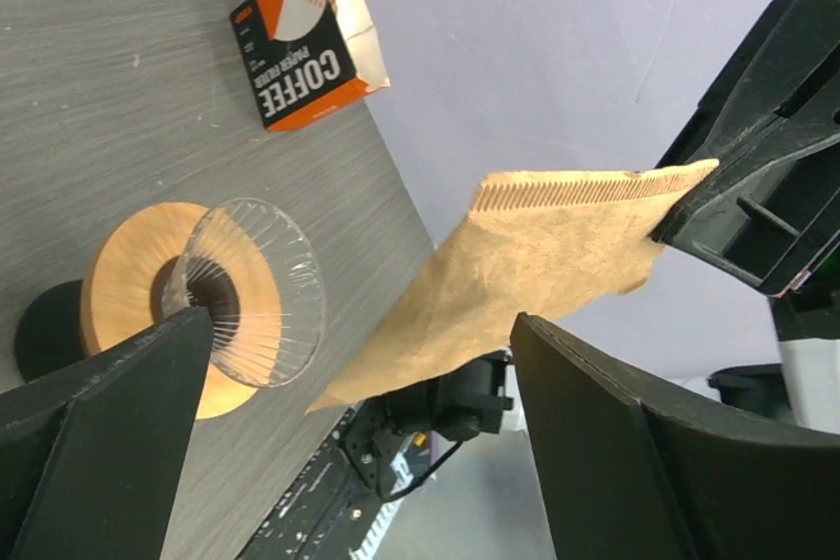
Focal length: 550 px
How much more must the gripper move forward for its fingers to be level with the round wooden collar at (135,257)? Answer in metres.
0.098m.
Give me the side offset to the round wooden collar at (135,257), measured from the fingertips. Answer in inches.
4.5in left.
